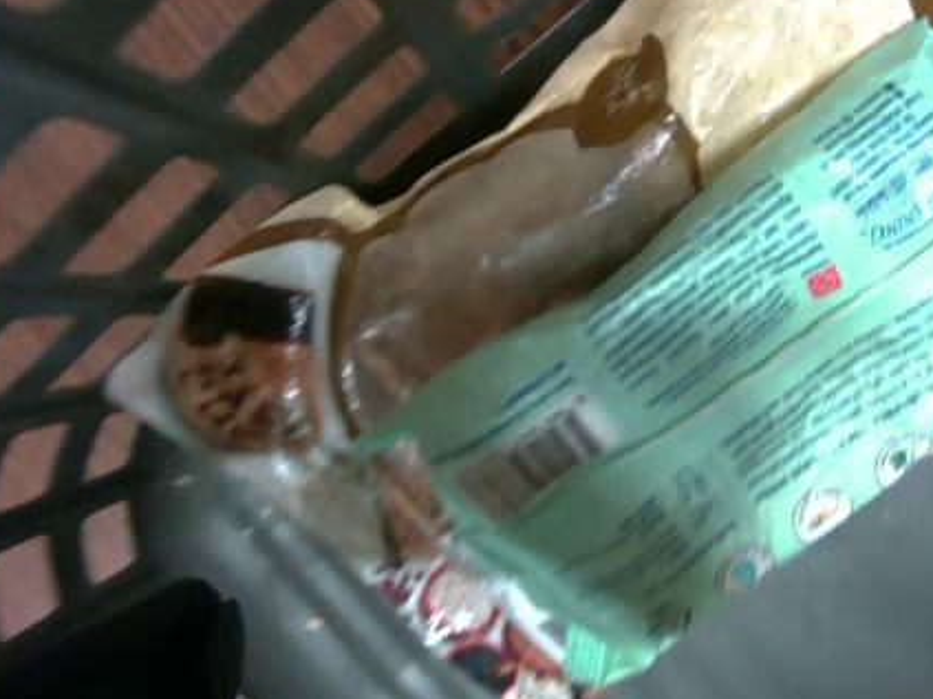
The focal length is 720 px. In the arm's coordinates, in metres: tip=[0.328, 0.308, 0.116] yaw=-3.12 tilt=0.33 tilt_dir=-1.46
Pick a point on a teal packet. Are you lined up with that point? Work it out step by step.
Teal packet: pixel (667, 433)
Spot straight below the gripper: (574, 533)
Offset right in the image ~ 0.015 m
Offset up in the image ~ 0.019 m
Image right, in the arm's axes = (cos(yaw), sin(yaw)) = (cos(-3.12), sin(-3.12)) = (-1.000, -0.022)
Image up, in the arm's axes = (-sin(yaw), cos(yaw)) = (0.022, -1.000)
Move = offset right * image right + offset up * image up = 0.015 * (-1.000, -0.022) + 0.019 * (0.022, -1.000) = (-0.015, -0.019) m
New position = tip + move = (0.328, 0.308) + (-0.015, -0.019) = (0.313, 0.289) m
Distance to move = sqrt((-0.015)**2 + (-0.019)**2) = 0.024 m
Lined up (within 0.02 m)? 0.024 >= 0.02, so no
